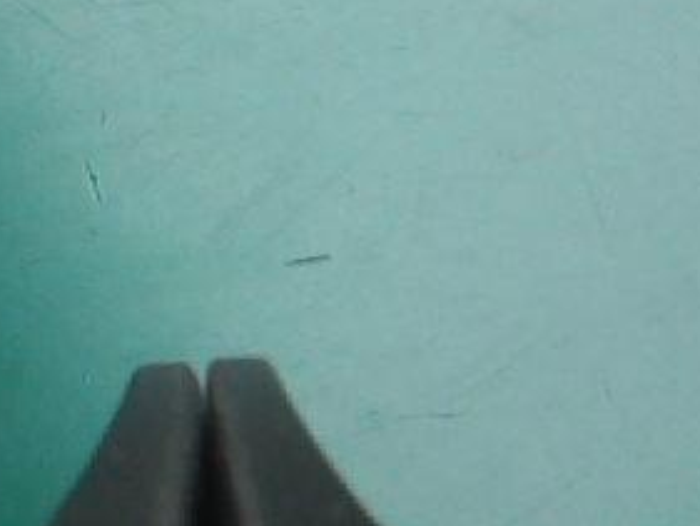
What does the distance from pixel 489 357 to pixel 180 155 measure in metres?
0.075

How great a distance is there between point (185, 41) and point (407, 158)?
0.184 feet

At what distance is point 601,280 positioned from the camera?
24.8 cm

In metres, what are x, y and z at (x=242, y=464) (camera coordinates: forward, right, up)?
(0.096, -0.008, -0.015)

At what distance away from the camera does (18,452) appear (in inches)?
9.27

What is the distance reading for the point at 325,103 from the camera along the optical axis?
0.262 metres

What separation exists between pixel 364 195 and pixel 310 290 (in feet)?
0.076

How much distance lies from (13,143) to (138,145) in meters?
0.027

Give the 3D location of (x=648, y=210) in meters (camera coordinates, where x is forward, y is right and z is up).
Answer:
(0.253, 0.058, 0.011)

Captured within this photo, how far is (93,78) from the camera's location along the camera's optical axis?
0.867ft

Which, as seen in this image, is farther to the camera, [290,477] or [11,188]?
[11,188]

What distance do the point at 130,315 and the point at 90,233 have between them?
20 mm

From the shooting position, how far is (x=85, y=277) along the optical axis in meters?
0.248

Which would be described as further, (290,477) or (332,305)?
(332,305)

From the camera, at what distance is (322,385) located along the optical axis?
240 mm

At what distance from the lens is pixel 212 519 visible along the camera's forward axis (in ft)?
0.328

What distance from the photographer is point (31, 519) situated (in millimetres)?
231

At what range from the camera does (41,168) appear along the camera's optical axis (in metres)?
0.257

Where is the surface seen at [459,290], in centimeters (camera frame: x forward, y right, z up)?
(24.7, 2.1, -0.5)

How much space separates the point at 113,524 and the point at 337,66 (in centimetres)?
18.8
